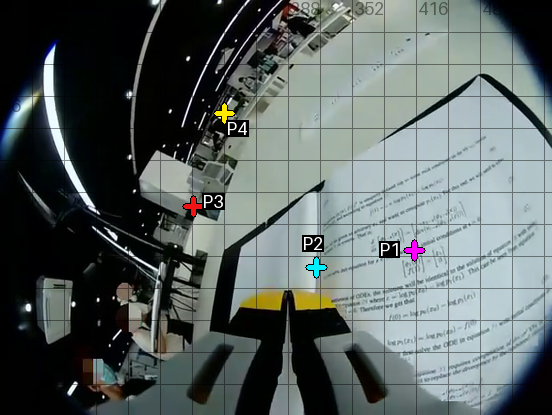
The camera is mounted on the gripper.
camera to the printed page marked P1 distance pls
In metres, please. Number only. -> 0.07
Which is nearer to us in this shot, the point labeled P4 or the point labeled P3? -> point labeled P3
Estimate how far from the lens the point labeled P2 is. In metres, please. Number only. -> 0.12
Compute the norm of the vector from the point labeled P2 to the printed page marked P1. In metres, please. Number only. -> 0.07
